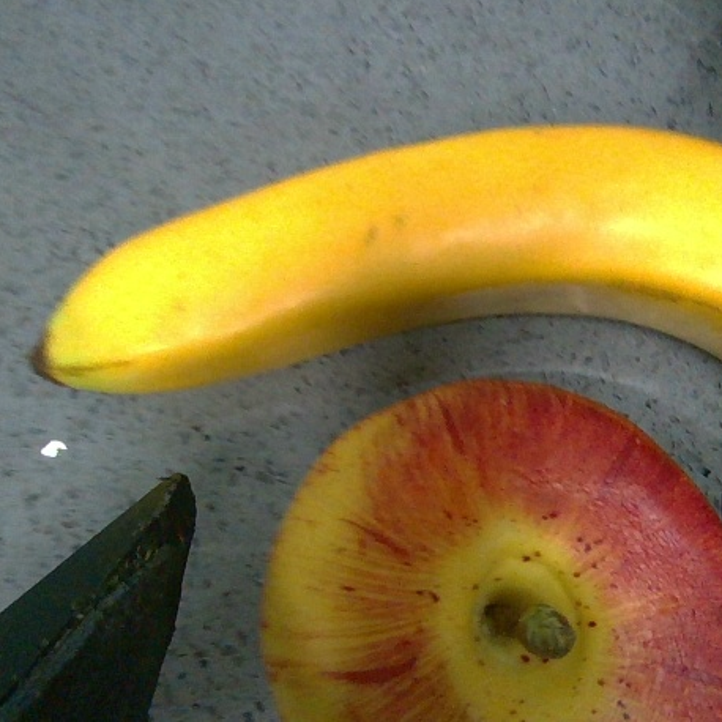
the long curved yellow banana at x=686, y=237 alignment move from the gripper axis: Right by 4.5cm, then up by 3.0cm.
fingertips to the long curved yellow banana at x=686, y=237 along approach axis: 3.2cm.
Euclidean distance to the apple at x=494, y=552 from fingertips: 2.9cm.
